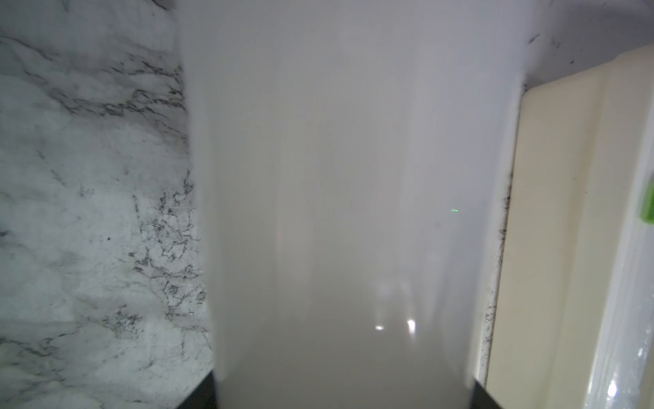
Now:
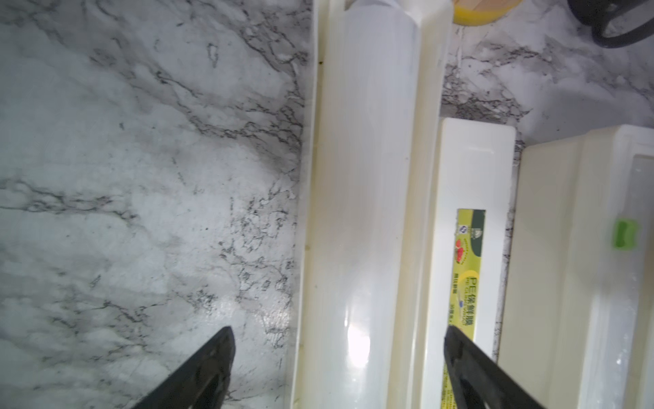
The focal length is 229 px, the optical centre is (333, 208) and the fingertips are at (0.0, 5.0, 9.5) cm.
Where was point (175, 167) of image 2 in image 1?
[46, 164]
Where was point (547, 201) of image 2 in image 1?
[553, 162]
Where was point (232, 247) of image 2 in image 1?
[147, 258]
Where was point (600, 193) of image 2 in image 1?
[628, 145]
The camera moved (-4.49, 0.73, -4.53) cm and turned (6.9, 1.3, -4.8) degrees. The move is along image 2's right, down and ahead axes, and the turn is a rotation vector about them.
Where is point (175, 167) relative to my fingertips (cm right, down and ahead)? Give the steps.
Match in image 1: (46, 164)
Lens distortion: small
With the camera's turn undone = (46, 164) rotated by (-6.9, -1.3, 4.8) degrees = (43, 167)
Shift in x = 43 − 175 = -132 px
Pixels from centre = 43 − 333 = -290 px
Depth = (focal length × move right − pixels from centre × move ahead) / shift = (229 × (-4.49) − (-290) × (-4.53)) / (-132) = (-1028.21 − 1313.7) / (-132) = -2341.91 / (-132) = 17.7 cm
Right of the camera ≈ -12.3 cm
Down from the camera ≈ -3.0 cm
Offset = (right, down, depth) − fingertips = (-12.3, -3.0, 17.7) − (0.0, 5.0, 9.5) = (-12.3, -8.0, 8.2) cm
If I closed now, would that point be between the fingertips? no
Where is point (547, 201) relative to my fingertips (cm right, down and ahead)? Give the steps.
Match in image 1: (553, 162)
Lens distortion: small
With the camera's turn undone = (553, 162) rotated by (-6.9, -1.3, 4.8) degrees = (543, 208)
Shift in y = 208 − 201 = 7 px, too small to triangulate
Depth ≈ 20.4 cm
Right of the camera = (x − centre x) × depth / focal length = (547 − 333) × 20.4 / 229 = 19.1 cm
Down from the camera = (y − centre y) × depth / focal length = (201 − 208) × 20.4 / 229 = -0.6 cm
Offset = (right, down, depth) − fingertips = (19.1, -0.6, 20.4) − (0.0, 5.0, 9.5) = (19.1, -5.6, 10.9) cm
If I closed now, would that point be between the fingertips? no
